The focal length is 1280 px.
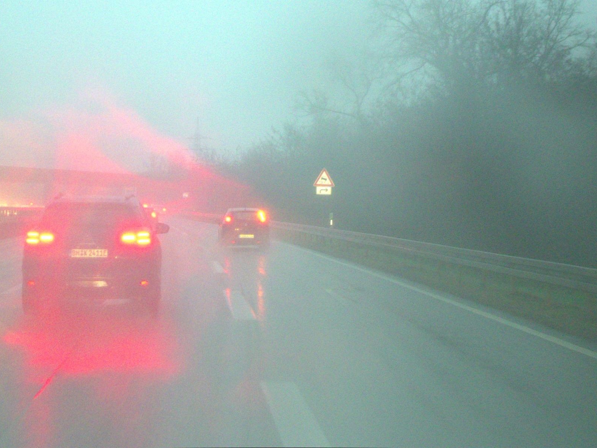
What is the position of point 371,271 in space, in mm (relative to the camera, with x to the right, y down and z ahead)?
(2863, 1883, 50437)

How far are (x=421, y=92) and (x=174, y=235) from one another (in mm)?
35219

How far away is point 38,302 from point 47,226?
0.95 metres

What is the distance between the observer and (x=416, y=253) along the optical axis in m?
50.3

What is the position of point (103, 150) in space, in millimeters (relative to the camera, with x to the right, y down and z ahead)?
(-2422, -901, 15809)

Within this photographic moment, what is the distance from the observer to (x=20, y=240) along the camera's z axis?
51.4ft

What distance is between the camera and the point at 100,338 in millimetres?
15772

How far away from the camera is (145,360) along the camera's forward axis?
15792mm

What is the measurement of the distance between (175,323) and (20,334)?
6.26 ft

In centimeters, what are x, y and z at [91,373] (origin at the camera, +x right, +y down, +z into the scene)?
(-255, 183, 1568)

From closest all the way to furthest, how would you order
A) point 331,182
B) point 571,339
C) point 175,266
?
point 571,339 → point 175,266 → point 331,182

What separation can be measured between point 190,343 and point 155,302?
68 cm

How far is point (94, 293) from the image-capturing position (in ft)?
51.7

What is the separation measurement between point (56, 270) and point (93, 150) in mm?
1549

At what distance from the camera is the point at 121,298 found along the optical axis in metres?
15.9

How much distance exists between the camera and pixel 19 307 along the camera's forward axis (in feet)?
51.9

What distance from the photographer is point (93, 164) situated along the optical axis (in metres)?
15.8

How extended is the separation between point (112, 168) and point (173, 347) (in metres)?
2.32

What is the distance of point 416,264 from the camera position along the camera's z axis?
5021 cm

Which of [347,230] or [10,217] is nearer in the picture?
[10,217]

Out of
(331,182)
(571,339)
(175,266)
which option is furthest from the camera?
(331,182)

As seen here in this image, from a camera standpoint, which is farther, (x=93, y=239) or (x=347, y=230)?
(x=347, y=230)

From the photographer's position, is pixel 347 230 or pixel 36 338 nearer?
pixel 36 338
